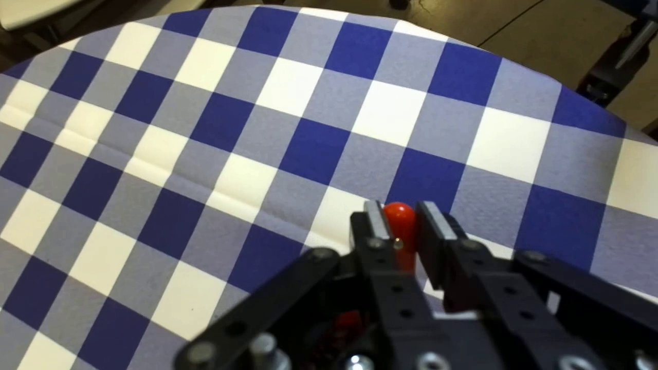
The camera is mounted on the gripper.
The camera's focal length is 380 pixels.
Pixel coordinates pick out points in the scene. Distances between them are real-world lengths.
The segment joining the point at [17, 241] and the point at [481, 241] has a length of 35.8 cm.
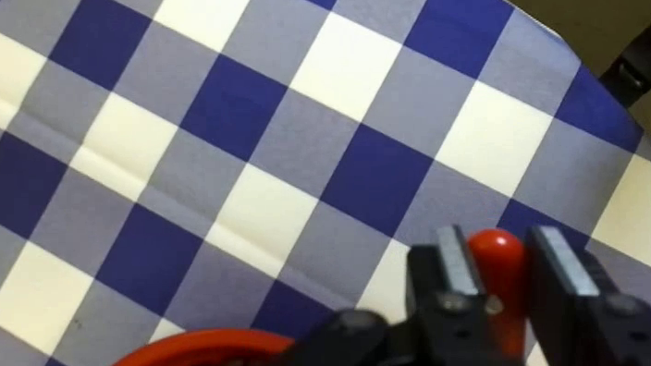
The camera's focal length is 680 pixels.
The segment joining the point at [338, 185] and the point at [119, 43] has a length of 13.9 cm.
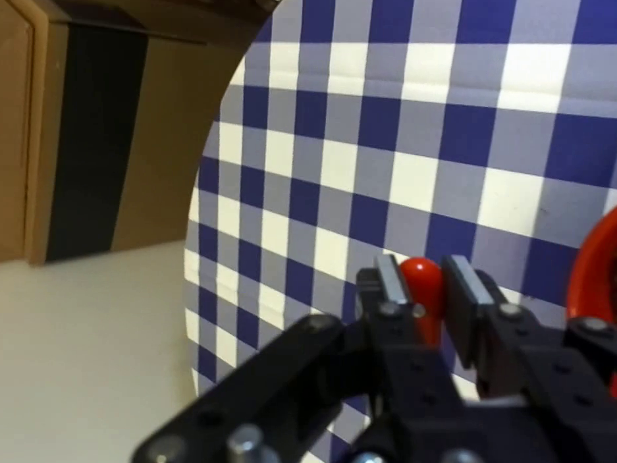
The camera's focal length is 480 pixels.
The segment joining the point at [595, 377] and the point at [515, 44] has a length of 29.8 cm.
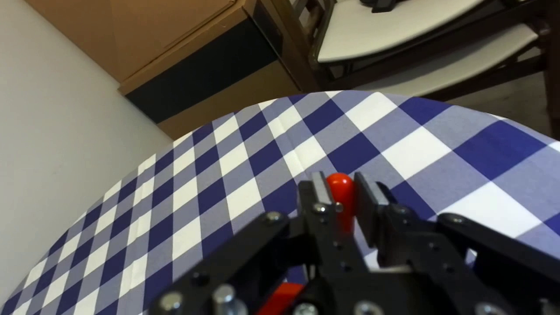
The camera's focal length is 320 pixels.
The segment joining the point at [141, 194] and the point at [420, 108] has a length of 45.2 cm.
